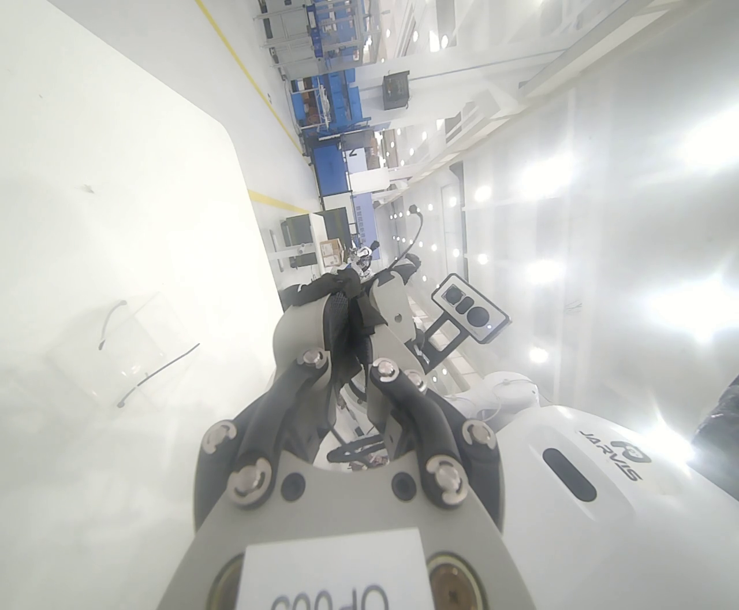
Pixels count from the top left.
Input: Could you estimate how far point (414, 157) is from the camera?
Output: The camera is 247.9 in from point (414, 157).
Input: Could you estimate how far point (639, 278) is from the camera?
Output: The camera is 125.8 in from point (639, 278).
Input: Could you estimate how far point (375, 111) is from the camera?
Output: The camera is 196.7 in from point (375, 111).
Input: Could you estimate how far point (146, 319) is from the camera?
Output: The camera is 12.5 in from point (146, 319).
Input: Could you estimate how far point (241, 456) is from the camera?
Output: The camera is 2.6 in from point (241, 456).
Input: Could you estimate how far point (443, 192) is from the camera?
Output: The camera is 249.3 in from point (443, 192).
